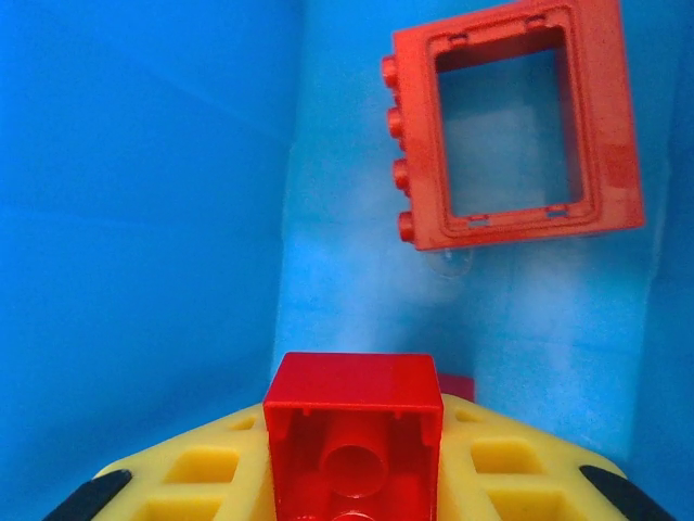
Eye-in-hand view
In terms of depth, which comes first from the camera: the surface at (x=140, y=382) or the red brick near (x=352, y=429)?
The red brick near (x=352, y=429).
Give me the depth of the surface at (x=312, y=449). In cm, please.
7.7 cm.
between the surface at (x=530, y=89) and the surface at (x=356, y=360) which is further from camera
The surface at (x=530, y=89).
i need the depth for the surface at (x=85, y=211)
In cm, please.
8.2 cm.
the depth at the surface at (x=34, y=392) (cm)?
7.6 cm.
